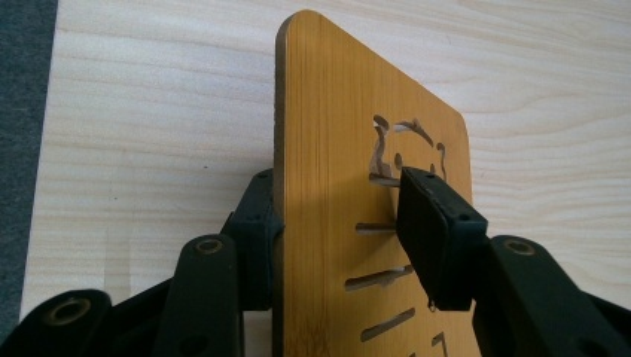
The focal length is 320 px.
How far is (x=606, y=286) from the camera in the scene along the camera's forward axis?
201 mm

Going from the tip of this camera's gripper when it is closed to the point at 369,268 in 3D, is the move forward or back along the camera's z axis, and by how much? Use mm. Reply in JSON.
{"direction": "back", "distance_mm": 19}

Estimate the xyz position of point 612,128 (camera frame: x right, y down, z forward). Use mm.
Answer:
(204, -35, 221)

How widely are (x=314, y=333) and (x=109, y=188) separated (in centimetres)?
10.6

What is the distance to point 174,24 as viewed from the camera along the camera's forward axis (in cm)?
14.7

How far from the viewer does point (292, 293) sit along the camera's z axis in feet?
0.242

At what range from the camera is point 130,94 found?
13.8 cm

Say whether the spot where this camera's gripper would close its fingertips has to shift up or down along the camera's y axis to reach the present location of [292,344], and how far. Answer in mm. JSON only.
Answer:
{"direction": "down", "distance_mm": 30}

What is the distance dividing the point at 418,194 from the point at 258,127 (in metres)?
0.089

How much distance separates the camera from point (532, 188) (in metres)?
0.194

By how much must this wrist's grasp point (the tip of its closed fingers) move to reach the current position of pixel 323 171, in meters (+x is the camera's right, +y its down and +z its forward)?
(-0.007, -0.009, -0.029)

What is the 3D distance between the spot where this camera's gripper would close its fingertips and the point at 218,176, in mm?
62

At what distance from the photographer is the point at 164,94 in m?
0.142

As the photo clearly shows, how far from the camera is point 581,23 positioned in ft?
0.740

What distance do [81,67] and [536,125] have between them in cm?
24.7

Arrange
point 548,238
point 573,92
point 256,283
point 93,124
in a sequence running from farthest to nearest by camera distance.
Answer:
point 573,92 → point 548,238 → point 93,124 → point 256,283

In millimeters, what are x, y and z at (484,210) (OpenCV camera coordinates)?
(96, 18, 182)

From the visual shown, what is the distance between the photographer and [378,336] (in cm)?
9.4

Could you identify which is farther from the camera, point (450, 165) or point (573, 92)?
point (573, 92)

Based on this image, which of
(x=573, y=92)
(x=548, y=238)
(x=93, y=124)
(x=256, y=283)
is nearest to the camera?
(x=256, y=283)

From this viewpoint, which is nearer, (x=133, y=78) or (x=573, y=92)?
(x=133, y=78)

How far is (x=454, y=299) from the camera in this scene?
0.078 m

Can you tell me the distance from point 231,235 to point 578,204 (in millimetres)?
227

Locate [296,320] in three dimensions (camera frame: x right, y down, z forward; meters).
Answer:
(-0.004, 0.032, 0.074)

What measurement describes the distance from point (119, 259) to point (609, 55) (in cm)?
32.8

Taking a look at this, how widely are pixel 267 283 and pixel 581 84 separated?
25.5cm

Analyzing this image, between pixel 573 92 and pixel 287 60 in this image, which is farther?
pixel 573 92
